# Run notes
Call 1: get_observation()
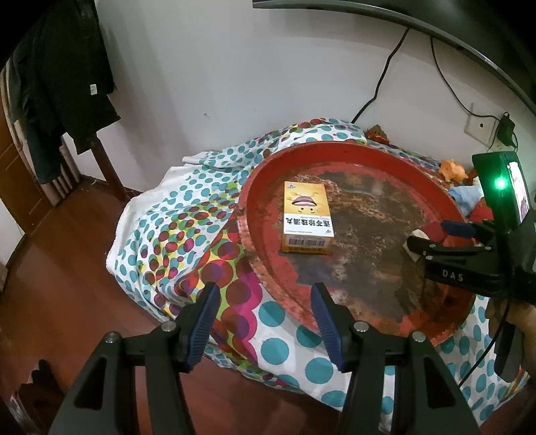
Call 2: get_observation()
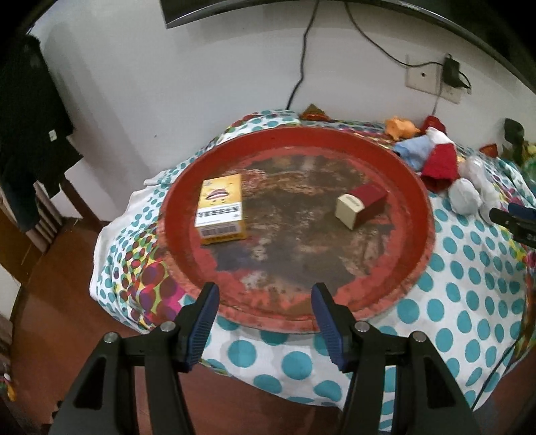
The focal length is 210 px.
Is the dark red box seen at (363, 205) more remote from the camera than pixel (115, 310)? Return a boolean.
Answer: False
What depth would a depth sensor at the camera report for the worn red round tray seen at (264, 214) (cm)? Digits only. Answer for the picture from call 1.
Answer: 25.5
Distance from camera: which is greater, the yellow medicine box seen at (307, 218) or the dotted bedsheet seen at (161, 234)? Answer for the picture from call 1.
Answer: dotted bedsheet
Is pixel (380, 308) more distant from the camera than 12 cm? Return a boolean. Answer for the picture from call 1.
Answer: True
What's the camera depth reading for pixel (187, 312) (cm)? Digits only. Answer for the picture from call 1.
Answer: 8.5
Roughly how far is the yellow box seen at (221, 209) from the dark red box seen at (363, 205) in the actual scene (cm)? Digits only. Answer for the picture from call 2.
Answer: 15.0
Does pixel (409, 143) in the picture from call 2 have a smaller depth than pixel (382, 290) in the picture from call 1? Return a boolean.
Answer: False
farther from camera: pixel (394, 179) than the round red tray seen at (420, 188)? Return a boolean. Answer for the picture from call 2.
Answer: True
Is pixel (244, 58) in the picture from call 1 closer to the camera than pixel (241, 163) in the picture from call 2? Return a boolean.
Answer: False
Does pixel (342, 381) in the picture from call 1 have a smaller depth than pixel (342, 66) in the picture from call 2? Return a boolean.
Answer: True
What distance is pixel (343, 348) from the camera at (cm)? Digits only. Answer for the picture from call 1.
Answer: 6.5
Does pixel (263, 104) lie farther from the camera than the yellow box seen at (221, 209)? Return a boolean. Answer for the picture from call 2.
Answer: True
